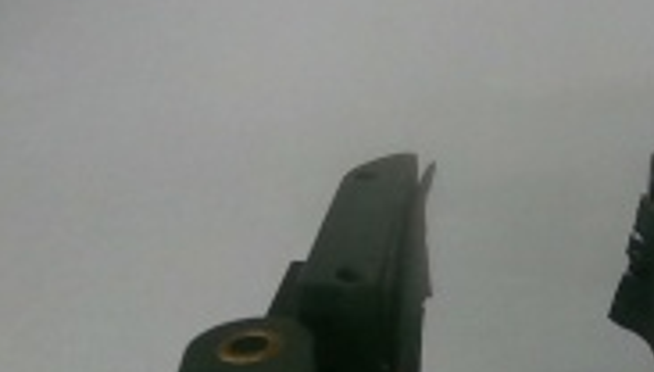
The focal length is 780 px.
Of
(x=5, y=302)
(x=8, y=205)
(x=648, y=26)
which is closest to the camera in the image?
(x=648, y=26)

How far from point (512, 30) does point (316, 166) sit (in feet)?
0.194

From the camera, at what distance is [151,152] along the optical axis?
0.734 feet

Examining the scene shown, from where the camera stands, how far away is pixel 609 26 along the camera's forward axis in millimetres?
175

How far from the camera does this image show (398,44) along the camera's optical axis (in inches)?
8.04

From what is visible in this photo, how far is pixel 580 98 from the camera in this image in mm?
167

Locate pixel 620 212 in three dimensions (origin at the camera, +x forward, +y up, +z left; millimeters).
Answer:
(148, -5, -58)

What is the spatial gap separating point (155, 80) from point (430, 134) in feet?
0.320

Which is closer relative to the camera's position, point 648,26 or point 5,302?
point 648,26

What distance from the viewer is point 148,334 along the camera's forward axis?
188 mm

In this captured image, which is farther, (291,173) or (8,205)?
(8,205)

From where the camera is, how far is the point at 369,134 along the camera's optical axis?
0.627 ft

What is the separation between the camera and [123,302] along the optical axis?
0.197 metres

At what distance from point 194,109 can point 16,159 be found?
62 millimetres

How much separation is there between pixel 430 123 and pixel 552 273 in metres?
0.052

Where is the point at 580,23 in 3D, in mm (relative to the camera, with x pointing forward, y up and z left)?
(180, 39, -61)

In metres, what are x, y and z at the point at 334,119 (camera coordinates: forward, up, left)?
(0.199, 0.017, -0.002)

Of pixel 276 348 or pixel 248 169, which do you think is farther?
pixel 248 169

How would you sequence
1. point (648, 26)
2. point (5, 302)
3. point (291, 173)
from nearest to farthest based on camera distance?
point (648, 26) → point (291, 173) → point (5, 302)

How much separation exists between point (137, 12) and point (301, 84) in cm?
8.4

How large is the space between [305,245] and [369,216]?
9.5 cm

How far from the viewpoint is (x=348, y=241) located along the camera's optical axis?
3.23 inches

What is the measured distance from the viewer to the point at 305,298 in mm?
74
